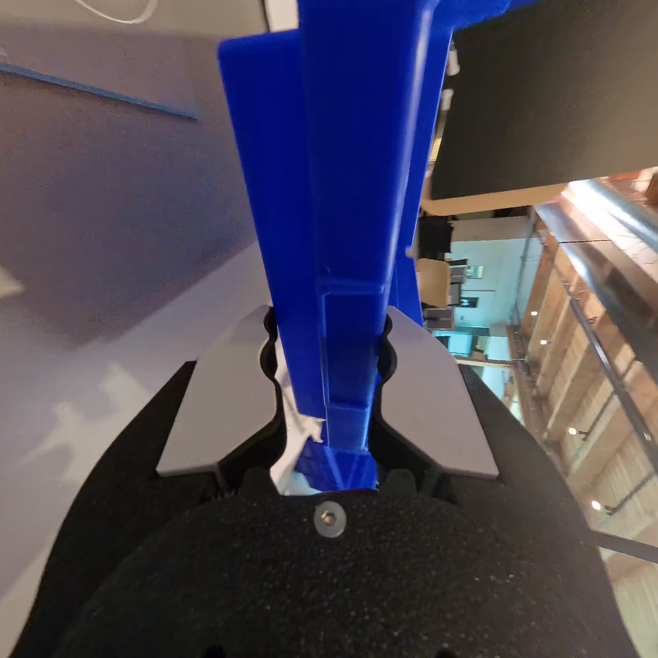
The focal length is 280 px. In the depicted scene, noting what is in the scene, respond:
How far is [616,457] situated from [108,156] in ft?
20.336

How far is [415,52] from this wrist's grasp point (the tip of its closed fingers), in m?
0.103

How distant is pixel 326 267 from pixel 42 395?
7.15 inches

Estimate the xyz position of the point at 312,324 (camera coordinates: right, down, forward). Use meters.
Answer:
(-0.007, -0.002, 0.117)

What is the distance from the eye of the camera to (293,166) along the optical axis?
0.075m

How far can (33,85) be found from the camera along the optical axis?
14.2 centimetres

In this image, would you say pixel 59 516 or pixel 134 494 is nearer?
pixel 134 494

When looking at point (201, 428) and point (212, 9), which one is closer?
point (201, 428)

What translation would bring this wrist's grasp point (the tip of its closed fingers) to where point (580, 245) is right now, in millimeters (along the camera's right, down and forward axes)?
(3254, -1066, 3429)

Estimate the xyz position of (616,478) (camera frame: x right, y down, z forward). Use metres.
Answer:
(4.185, 2.176, 4.015)

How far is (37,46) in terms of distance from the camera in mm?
141

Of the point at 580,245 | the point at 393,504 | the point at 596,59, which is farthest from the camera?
the point at 580,245

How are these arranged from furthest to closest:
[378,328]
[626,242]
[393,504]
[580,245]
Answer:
[580,245] → [626,242] → [378,328] → [393,504]

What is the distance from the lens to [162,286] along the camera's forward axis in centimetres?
21.4

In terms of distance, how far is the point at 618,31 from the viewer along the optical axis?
1.105 ft

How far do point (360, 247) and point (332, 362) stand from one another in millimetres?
55

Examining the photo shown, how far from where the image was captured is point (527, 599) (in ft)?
0.135

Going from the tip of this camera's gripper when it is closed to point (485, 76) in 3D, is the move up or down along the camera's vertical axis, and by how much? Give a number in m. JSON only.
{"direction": "up", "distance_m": 0.327}

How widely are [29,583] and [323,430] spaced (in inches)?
11.79

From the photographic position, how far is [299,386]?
0.153 m

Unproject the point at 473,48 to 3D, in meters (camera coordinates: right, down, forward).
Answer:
(0.186, -0.362, 0.356)

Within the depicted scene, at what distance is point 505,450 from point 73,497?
0.778 feet

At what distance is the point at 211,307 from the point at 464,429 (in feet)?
0.795

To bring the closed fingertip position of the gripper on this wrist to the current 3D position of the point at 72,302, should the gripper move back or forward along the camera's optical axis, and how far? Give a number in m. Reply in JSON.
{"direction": "forward", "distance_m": 0.019}

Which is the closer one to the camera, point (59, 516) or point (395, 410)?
point (395, 410)

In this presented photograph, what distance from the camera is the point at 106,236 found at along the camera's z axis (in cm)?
17.7

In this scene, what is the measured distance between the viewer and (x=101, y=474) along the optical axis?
0.195ft
